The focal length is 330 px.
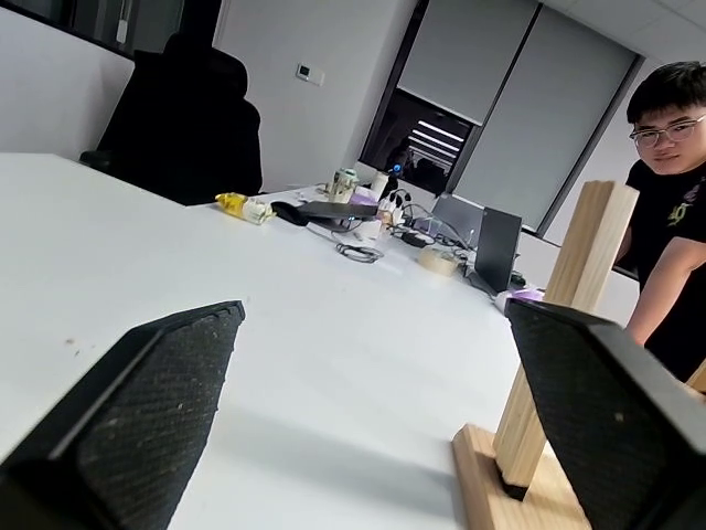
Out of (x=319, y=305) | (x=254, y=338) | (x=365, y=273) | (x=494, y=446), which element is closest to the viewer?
(x=494, y=446)

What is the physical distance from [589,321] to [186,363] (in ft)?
0.277

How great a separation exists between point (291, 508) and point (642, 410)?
195mm

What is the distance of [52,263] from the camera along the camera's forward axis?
303mm

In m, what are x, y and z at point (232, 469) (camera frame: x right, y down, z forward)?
(-0.078, 0.107, 0.197)

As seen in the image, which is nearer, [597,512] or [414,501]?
[597,512]

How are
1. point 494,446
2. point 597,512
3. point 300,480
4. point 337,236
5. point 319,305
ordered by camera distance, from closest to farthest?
point 597,512, point 300,480, point 494,446, point 319,305, point 337,236

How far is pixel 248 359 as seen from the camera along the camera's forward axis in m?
0.291

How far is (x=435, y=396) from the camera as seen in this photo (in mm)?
356

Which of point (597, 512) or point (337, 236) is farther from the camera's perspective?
point (337, 236)

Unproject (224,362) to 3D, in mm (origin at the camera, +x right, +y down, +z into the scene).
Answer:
(-37, 20, 88)

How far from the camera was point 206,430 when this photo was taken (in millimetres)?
80

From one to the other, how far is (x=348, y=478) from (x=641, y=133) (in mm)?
1078

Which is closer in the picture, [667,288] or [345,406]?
[345,406]

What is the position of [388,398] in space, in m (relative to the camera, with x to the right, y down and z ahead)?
(0.023, 0.107, 0.322)

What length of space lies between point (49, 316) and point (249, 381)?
15.2 centimetres

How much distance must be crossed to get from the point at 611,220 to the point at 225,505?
27.6cm

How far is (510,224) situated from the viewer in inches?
37.91

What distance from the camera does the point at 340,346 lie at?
0.373m

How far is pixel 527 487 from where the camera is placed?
0.227 metres

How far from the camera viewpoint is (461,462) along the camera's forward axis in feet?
0.889

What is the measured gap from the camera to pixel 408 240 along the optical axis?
122.1 cm

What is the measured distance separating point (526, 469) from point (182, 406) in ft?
0.760
